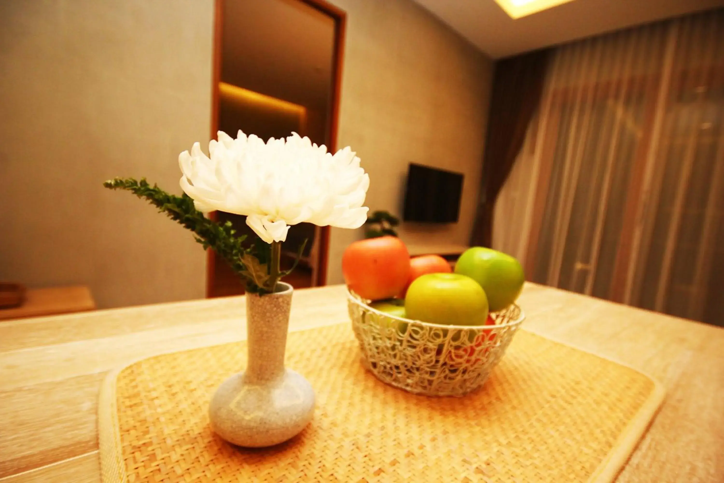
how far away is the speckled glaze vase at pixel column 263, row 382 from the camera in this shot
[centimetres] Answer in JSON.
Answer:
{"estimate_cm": 31.8}
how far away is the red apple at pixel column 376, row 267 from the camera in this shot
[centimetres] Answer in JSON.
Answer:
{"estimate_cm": 43.9}
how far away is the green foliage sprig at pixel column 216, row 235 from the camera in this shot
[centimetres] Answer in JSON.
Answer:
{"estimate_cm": 29.4}
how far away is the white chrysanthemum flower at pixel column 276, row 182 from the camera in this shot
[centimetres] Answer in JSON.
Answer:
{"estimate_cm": 27.5}
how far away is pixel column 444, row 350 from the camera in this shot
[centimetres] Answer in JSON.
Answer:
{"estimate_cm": 37.1}
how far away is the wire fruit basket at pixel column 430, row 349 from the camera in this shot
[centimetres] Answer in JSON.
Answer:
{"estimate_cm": 37.6}
